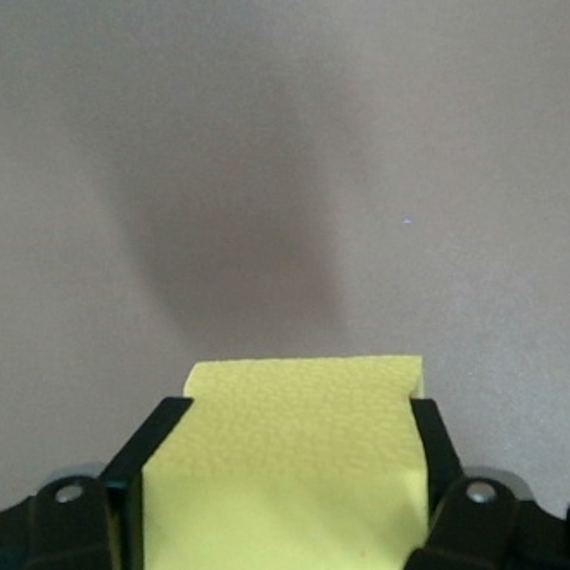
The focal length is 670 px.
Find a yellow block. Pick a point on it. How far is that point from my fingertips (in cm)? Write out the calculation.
Where the fingertips would meet: pixel (296, 455), depth: about 16.4 cm
Yellow block: pixel (289, 501), depth: about 12.8 cm
Ahead = object depth - fingertip depth = 12.8 - 16.4 = -3.6 cm
Right of the fingertips: about 0.1 cm
Down from the fingertips: about -0.5 cm
Total distance = sqrt(ahead^2 + right^2 + down^2) = sqrt((-3.6)^2 + 0.1^2 + (-0.5)^2) = 3.6 cm
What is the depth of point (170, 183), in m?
0.26
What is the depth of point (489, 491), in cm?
11.4
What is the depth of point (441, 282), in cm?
26.8
